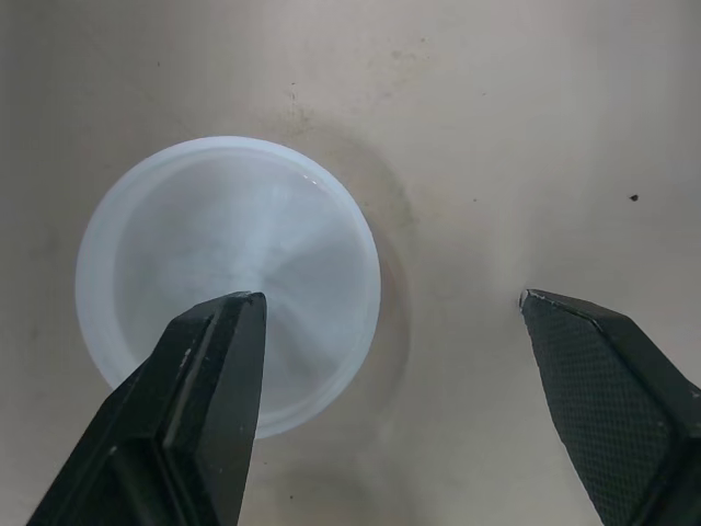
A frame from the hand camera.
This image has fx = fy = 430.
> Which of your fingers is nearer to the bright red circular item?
The circular item is white rather than red, and your left finger is the one nearer to it.
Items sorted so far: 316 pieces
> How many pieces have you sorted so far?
I have sorted 316 pieces so far.
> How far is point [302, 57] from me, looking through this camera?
~104 mm.
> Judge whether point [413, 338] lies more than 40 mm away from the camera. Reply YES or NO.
YES.
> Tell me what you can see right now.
A round, translucent white item that looks like a lid or shallow dish sits on a beige surface with a few dark specks, with my two black gripper fingers reaching in from the bottom.
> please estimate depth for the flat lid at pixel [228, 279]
~103 mm.
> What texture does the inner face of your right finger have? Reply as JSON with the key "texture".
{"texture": "fine grid"}
